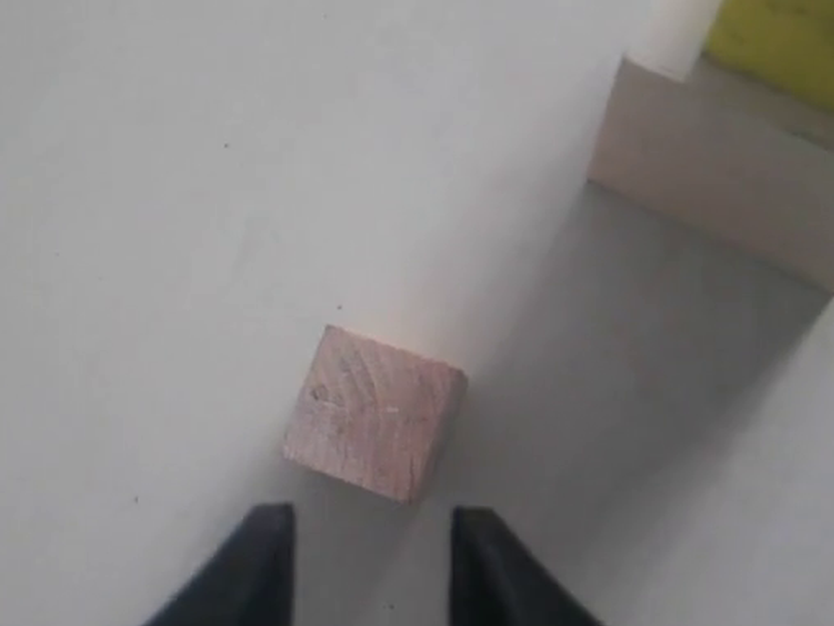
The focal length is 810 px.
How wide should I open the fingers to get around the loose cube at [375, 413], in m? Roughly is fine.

0.04 m

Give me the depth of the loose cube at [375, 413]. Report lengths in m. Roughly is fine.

0.21 m

